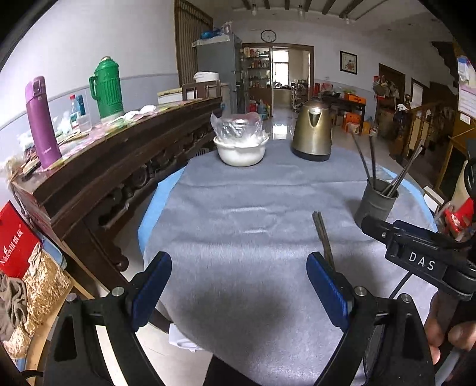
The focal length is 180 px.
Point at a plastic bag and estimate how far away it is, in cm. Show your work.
Position in the image: (243, 130)
Opposite edges: (213, 130), (263, 129)
Size in pixels = sqrt((263 - 213)^2 + (130 - 129)^2) = 50 px
Physical size ≈ 15.2 cm
Distance = focal length * physical size / size in pixels = 180 * 15.2 / 50 = 54.7 cm
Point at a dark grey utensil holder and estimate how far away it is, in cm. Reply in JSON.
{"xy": [375, 204], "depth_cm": 28.6}
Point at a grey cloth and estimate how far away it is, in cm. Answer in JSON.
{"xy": [237, 231], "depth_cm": 35.7}
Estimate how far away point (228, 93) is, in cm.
231.8
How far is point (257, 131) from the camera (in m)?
0.523
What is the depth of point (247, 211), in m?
0.404
